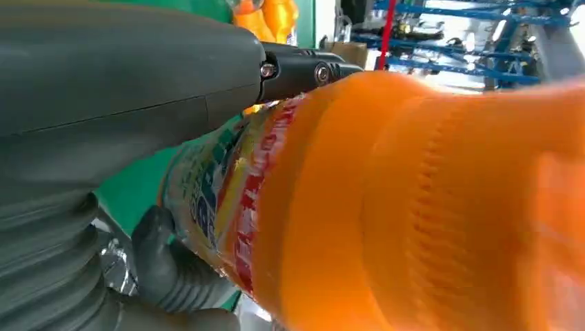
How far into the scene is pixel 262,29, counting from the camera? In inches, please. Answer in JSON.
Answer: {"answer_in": 19.3}
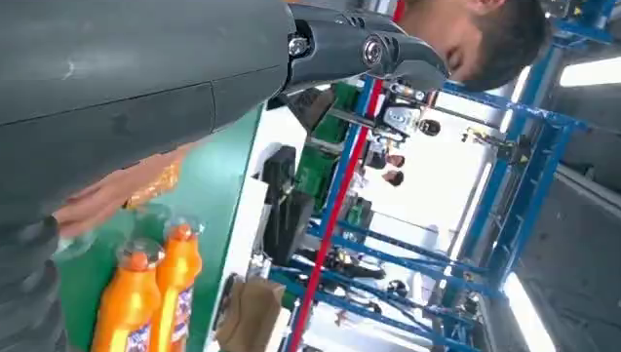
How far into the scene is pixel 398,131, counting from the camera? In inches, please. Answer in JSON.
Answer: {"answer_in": 149.9}
